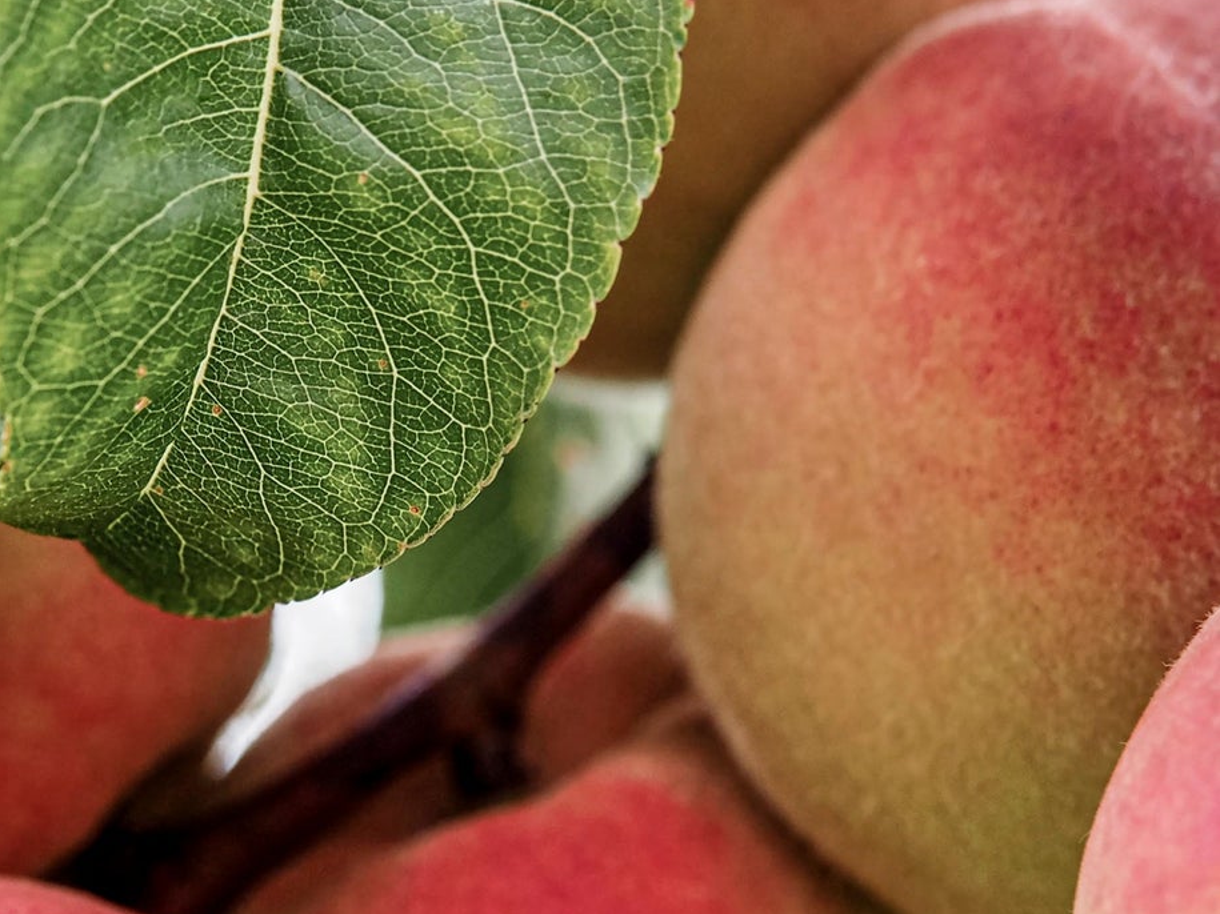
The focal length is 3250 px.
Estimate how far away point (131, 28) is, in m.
0.184
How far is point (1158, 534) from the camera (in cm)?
19.9
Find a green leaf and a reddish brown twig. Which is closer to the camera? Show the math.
Green leaf: pixel (511, 517), depth ≈ 30.3 cm
Reddish brown twig: pixel (375, 746), depth ≈ 25.1 cm
Depths: 25.1 < 30.3
Answer: reddish brown twig
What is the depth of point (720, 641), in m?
0.225
